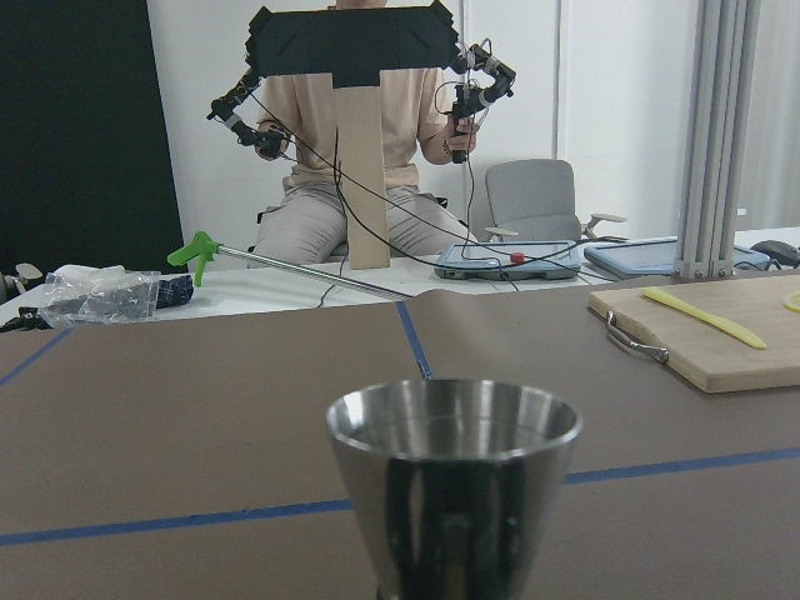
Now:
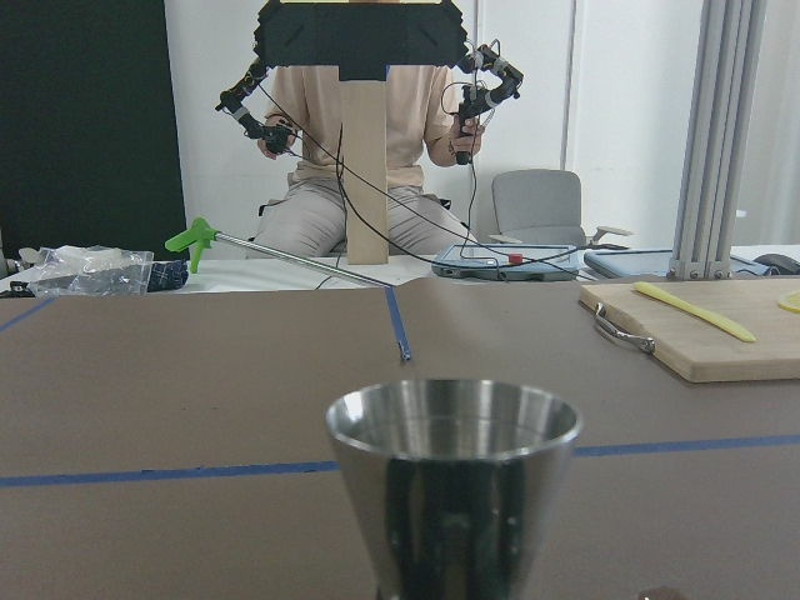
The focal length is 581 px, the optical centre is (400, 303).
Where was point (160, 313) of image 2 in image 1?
[178, 340]
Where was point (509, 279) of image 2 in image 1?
[511, 278]
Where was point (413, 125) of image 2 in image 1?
[406, 125]
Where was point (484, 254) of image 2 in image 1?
[485, 254]
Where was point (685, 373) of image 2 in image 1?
[701, 384]
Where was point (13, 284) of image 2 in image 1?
[21, 310]
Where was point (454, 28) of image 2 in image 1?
[445, 29]
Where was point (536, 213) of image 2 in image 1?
[531, 203]
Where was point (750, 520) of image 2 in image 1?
[777, 539]
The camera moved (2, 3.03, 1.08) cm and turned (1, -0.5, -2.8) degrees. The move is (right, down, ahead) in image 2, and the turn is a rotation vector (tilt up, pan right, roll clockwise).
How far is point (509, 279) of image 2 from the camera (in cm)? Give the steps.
Same point in image 1: (511, 278)
Lens distortion: small
With the camera's turn undone = (511, 278) rotated by (-1, 0.5, 2.8) degrees = (517, 294)
Disparity in y = 294 - 279 = 15 px
Pixels from centre = 294 - 303 = -9 px
Depth = (focal length * move down - pixels from centre * move ahead) / disparity = (581 * 3.03 - (-9) * 1.08) / 15 = (1760.43 - (-9.72)) / 15 = 1770.15 / 15 = 118.0 cm
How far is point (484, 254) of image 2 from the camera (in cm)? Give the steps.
Same point in image 1: (485, 254)
Lens distortion: small
With the camera's turn undone = (485, 254) rotated by (-1, 0.5, 2.8) degrees = (492, 268)
Disparity in y = 268 - 254 = 14 px
Pixels from centre = 268 - 303 = -35 px
Depth = (focal length * move down - pixels from centre * move ahead) / disparity = (581 * 3.03 - (-35) * 1.08) / 14 = (1760.43 - (-37.8)) / 14 = 1798.23 / 14 = 128.4 cm
